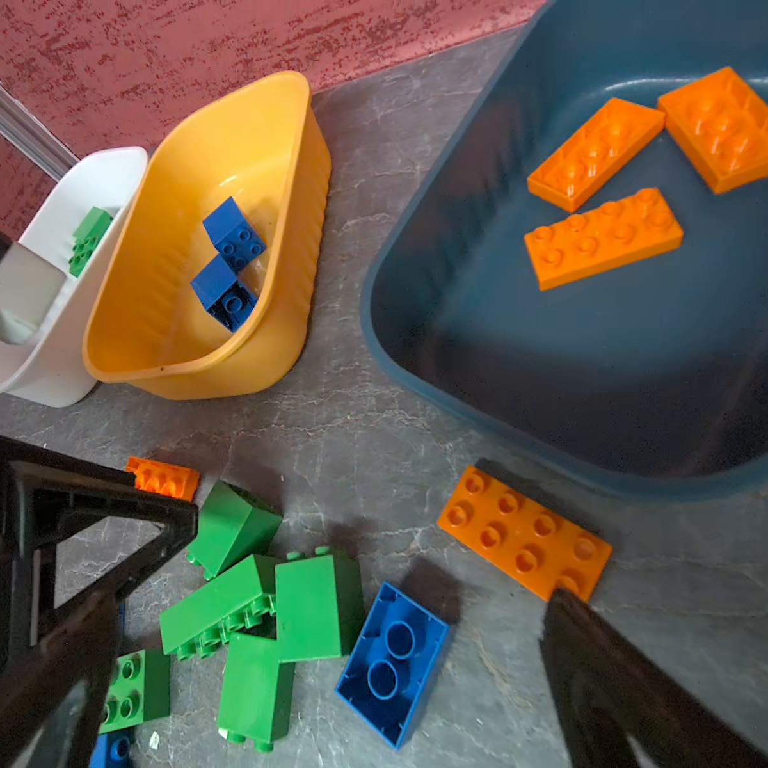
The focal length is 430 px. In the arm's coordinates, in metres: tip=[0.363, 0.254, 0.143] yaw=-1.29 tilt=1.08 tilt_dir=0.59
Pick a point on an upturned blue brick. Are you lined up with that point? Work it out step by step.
Upturned blue brick: at (393, 661)
Going straight down, the gripper lands at: (449, 629)
Gap right in the image ≈ -0.025 m
Gap up in the image ≈ -0.011 m
Image right, in the arm's axes = (cos(yaw), sin(yaw)) = (cos(-1.29), sin(-1.29)) = (0.277, -0.961)
Image up, in the arm's axes = (-sin(yaw), cos(yaw)) = (0.961, 0.277)
Move = gap right · image right + gap up · image up = -0.025 · (0.277, -0.961) + (-0.011) · (0.961, 0.277) = (-0.017, 0.021) m
Goal = tip + move = (0.363, 0.254) + (-0.017, 0.021) = (0.346, 0.275) m
Distance to move = √((-0.017)² + 0.021²) = 0.027 m
Lined up (within 0.02 m)? 0.027 ≥ 0.02, so no
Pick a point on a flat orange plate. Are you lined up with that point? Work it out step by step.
Flat orange plate: at (522, 532)
Going straight down, the gripper lands at: (449, 629)
Gap right in the image ≈ 0.035 m
Gap up in the image ≈ 0.035 m
Image right, in the arm's axes = (cos(yaw), sin(yaw)) = (cos(-1.29), sin(-1.29)) = (0.277, -0.961)
Image up, in the arm's axes = (-sin(yaw), cos(yaw)) = (0.961, 0.277)
Move = gap right · image right + gap up · image up = 0.035 · (0.277, -0.961) + 0.035 · (0.961, 0.277) = (0.043, -0.024) m
Goal = tip + move = (0.363, 0.254) + (0.043, -0.024) = (0.406, 0.230) m
Distance to move = √(0.043² + (-0.024)²) = 0.049 m
Lined up (within 0.02 m)? 0.049 ≥ 0.02, so no
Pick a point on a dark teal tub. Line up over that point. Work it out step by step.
Dark teal tub: at (448, 346)
Going straight down, the gripper lands at: (449, 629)
Gap right in the image ≈ 0.017 m
Gap up in the image ≈ 0.132 m
Image right, in the arm's axes = (cos(yaw), sin(yaw)) = (cos(-1.29), sin(-1.29)) = (0.277, -0.961)
Image up, in the arm's axes = (-sin(yaw), cos(yaw)) = (0.961, 0.277)
Move = gap right · image right + gap up · image up = 0.017 · (0.277, -0.961) + 0.132 · (0.961, 0.277) = (0.132, 0.020) m
Goal = tip + move = (0.363, 0.254) + (0.132, 0.020) = (0.495, 0.274) m
Distance to move = √(0.132² + 0.020²) = 0.134 m
Lined up before the move (within 0.02 m)? 0.134 ≥ 0.02, so no
